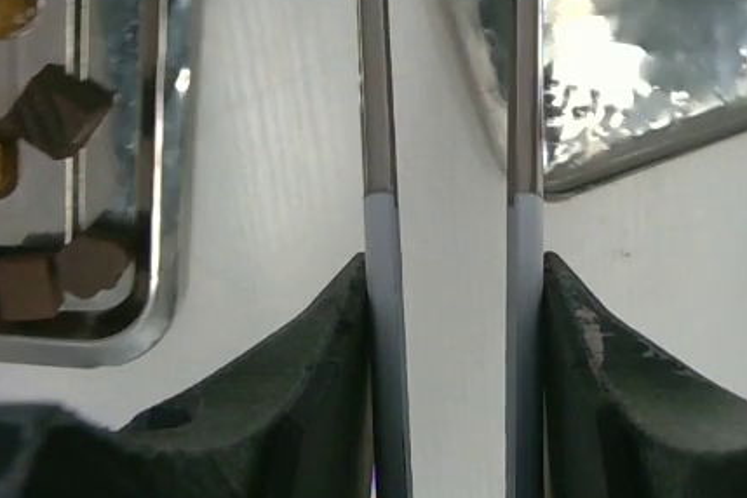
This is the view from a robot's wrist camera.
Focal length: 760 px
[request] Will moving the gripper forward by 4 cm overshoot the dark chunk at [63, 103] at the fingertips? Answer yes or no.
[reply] no
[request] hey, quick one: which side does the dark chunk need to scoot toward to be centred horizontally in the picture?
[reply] right
